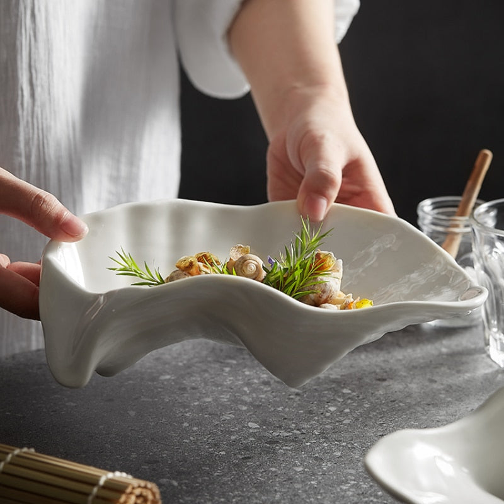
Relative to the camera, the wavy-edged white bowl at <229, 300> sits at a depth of 73.6 centimetres.
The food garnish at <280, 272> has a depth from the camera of 82.4 centimetres.
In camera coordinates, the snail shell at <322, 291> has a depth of 79.8 centimetres.
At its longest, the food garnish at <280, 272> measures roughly 17.7 centimetres.
